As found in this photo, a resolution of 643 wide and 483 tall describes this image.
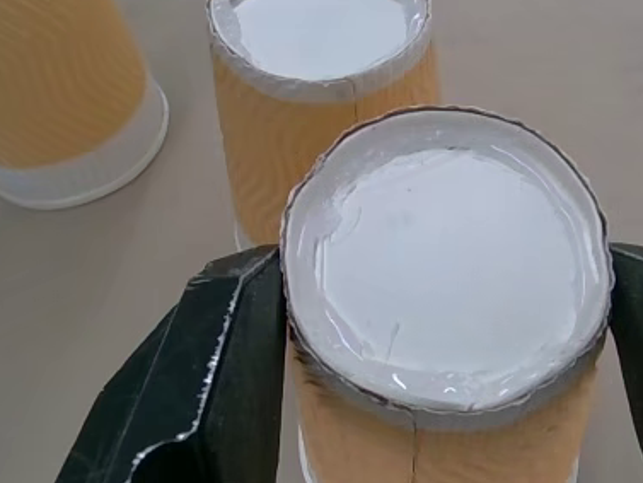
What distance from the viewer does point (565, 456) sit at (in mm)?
110

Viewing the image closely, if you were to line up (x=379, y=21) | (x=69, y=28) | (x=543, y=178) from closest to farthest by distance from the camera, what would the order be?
1. (x=543, y=178)
2. (x=379, y=21)
3. (x=69, y=28)

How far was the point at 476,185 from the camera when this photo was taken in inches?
4.34

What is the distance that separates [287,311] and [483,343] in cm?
3.0

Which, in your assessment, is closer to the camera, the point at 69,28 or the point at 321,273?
the point at 321,273

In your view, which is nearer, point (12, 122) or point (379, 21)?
point (379, 21)

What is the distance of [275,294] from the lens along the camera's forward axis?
10.0cm

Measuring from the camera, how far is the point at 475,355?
9.2 centimetres

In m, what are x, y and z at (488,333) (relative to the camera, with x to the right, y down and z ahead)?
(0.024, 0.013, 0.094)

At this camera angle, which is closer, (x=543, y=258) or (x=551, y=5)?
(x=543, y=258)

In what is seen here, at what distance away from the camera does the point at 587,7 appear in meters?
0.30

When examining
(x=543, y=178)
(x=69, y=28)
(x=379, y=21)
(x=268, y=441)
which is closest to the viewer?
(x=268, y=441)

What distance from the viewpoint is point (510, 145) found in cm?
11.4

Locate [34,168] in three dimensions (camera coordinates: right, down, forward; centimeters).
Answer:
(-9.5, -2.5, 23.4)

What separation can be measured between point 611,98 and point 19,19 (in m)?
0.21

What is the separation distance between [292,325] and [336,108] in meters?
0.07

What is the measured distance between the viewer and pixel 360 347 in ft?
0.31

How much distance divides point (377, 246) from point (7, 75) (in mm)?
154

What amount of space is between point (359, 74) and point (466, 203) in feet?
0.18

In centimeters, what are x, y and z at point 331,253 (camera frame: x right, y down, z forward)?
(0.2, 0.2, 10.4)

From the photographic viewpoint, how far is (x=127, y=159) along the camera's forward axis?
24.6cm

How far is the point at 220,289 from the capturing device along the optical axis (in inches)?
3.35

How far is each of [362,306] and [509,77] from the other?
0.668 ft
